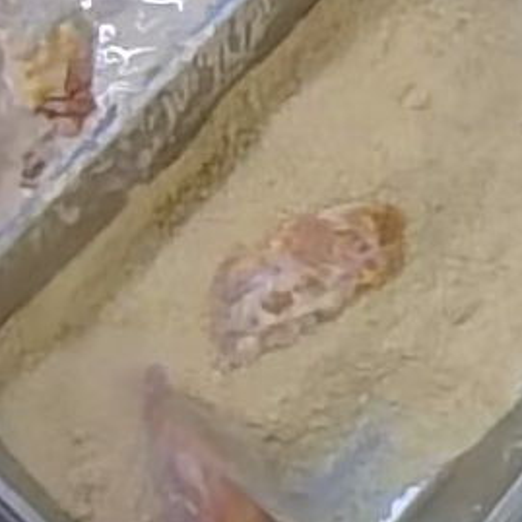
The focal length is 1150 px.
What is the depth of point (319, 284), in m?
0.773
